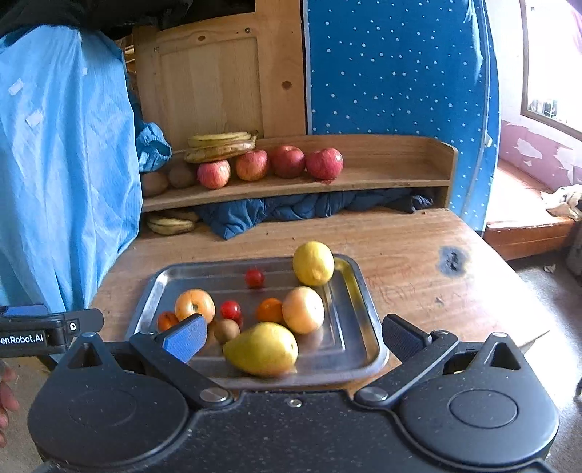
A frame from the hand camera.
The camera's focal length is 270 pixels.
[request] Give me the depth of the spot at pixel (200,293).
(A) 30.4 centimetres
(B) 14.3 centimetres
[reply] A
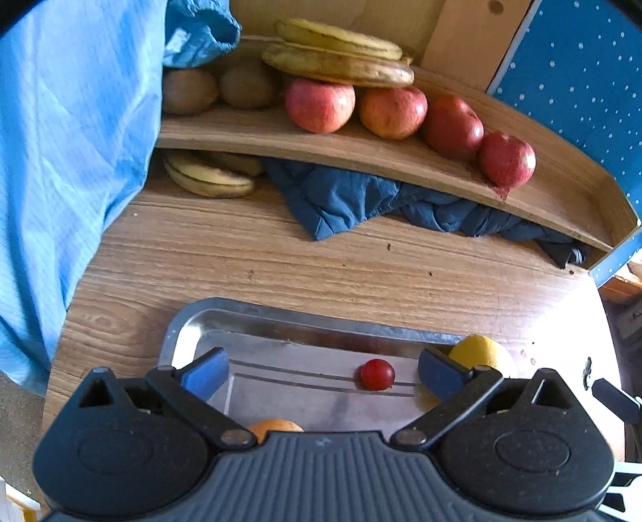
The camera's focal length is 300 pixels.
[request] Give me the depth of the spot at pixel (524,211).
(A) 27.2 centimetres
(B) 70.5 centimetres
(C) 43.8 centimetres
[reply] A
